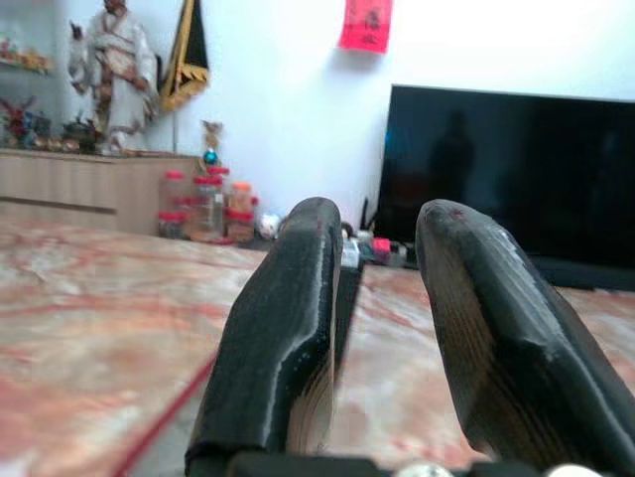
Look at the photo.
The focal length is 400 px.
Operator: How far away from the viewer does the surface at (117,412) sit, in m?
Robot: I'd say 0.363 m.
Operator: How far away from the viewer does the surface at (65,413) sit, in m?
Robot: I'd say 0.353 m.
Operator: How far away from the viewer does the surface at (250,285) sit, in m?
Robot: I'd say 0.068 m.
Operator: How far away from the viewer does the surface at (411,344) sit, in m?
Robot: I'd say 0.583 m.
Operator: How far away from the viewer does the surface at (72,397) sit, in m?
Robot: I'd say 0.379 m.
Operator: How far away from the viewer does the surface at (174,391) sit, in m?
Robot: I'd say 0.409 m.
